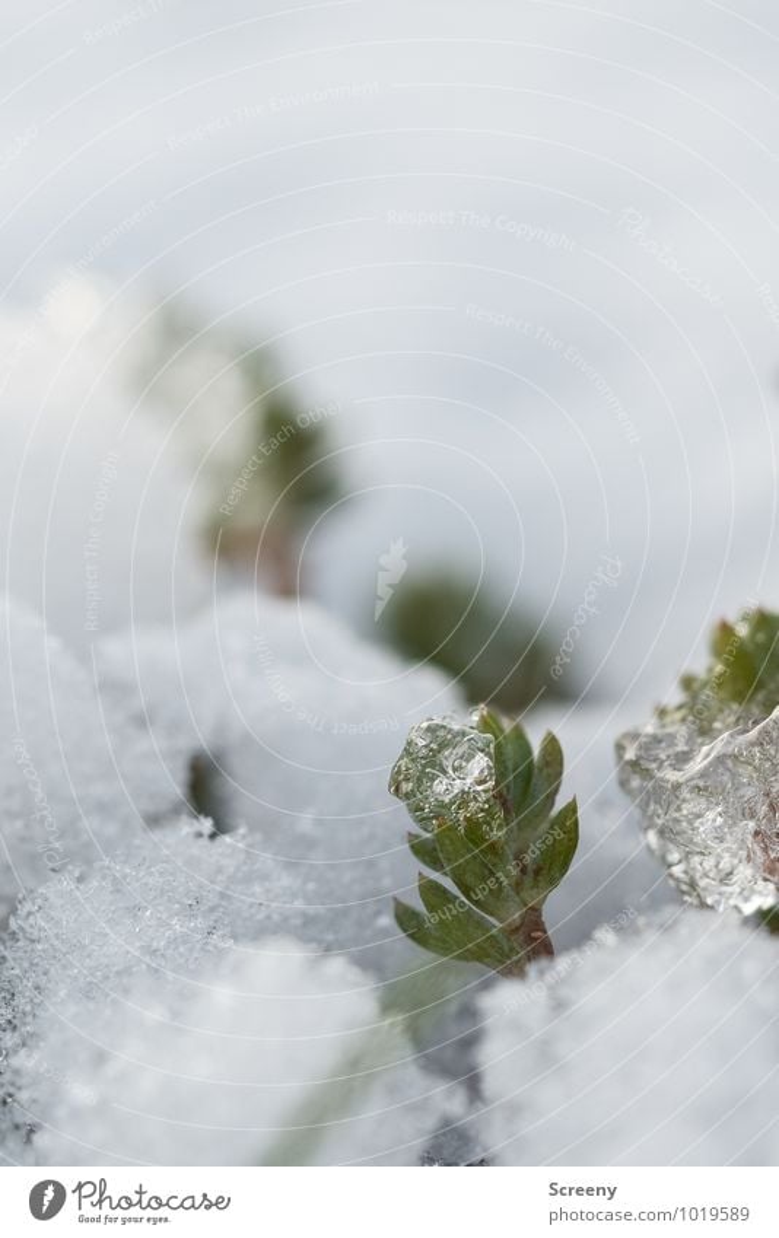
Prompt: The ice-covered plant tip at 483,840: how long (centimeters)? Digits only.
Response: 1.7

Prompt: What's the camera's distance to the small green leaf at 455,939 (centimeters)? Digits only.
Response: 10.9

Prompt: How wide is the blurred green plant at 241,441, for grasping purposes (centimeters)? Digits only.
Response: 1.4

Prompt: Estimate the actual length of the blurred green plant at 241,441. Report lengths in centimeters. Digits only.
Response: 2.8

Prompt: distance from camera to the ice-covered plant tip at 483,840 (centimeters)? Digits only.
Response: 10.6

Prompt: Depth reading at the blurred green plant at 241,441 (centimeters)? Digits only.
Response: 14.6

